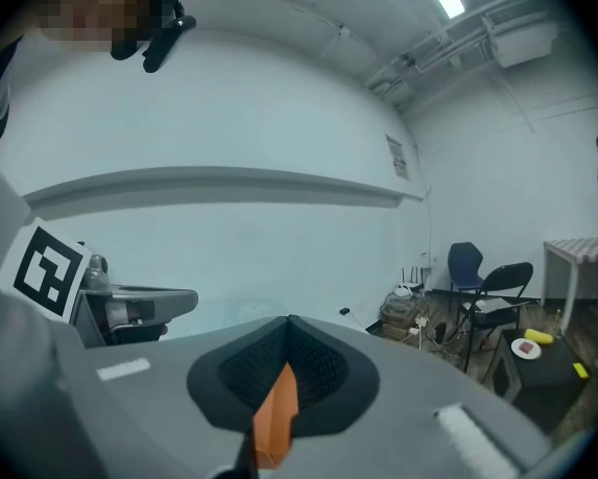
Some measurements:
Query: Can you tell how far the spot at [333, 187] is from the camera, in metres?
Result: 1.315
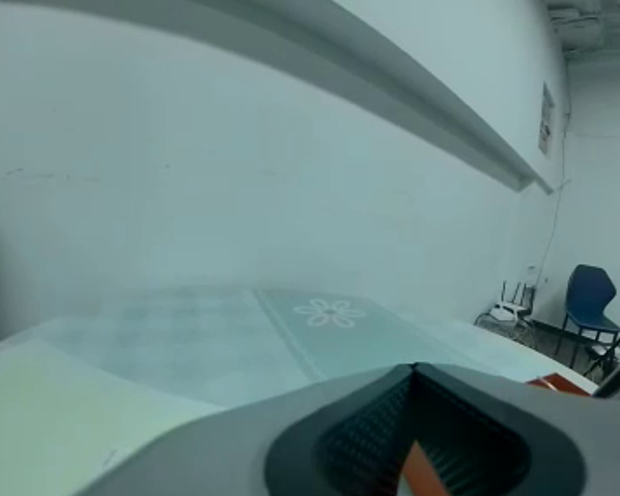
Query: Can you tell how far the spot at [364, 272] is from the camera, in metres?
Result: 0.964
